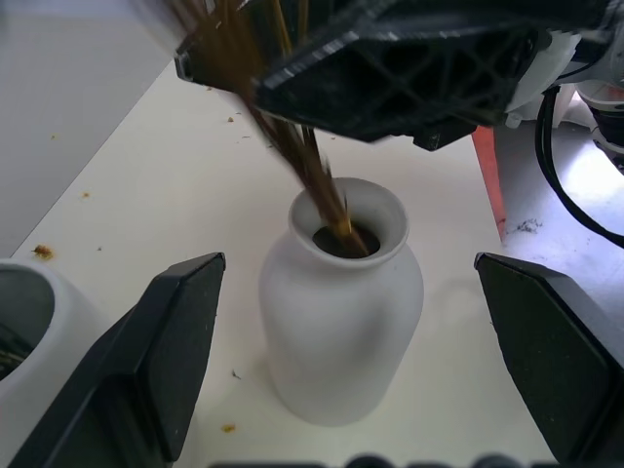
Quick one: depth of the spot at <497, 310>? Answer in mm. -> The depth is 95 millimeters.
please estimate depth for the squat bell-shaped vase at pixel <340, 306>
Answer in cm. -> Close to 15.7 centimeters.
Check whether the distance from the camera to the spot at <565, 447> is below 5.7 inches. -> Yes
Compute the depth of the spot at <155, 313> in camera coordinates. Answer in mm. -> Approximately 68 millimeters.
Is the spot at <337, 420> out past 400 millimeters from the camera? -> No
